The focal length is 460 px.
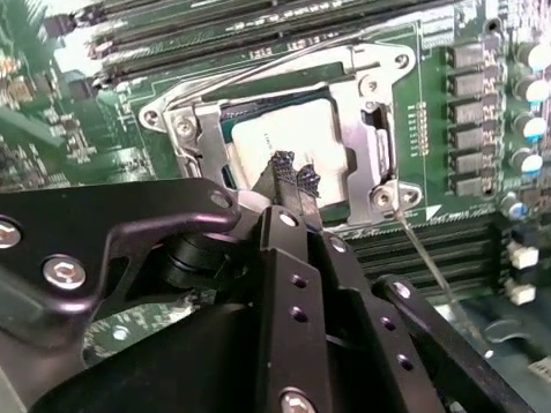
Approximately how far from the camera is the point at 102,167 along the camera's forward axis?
0.183 m

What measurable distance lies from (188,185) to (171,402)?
5.9cm

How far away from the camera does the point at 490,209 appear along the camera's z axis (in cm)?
20.0

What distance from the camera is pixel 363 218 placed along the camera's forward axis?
0.186 m

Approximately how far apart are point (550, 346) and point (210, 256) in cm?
16.1

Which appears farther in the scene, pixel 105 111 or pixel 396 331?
pixel 105 111

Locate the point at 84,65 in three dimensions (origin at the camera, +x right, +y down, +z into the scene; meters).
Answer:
(-0.063, -0.047, 0.148)

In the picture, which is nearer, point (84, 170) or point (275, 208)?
point (275, 208)

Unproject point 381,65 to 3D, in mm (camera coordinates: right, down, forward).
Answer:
(38, -50, 167)

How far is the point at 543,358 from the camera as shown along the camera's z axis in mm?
191

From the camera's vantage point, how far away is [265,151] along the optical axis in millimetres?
173

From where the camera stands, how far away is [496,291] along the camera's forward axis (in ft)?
0.697

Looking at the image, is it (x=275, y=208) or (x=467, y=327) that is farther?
(x=467, y=327)

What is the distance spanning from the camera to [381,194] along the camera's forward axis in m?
0.186

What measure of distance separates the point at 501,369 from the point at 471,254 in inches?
1.94

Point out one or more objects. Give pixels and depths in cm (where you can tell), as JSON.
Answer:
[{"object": "thin wire locking lever", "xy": [430, 265]}, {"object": "cpu cover", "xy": [191, 139], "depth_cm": 17.3}]

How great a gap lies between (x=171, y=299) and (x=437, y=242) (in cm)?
13.7

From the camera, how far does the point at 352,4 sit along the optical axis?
0.156 meters
